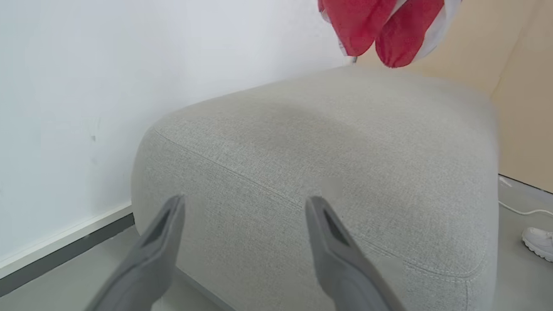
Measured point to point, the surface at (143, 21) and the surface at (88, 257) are 490mm apart.
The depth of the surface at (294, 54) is 1079mm.
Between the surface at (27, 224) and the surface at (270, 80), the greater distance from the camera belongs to the surface at (270, 80).
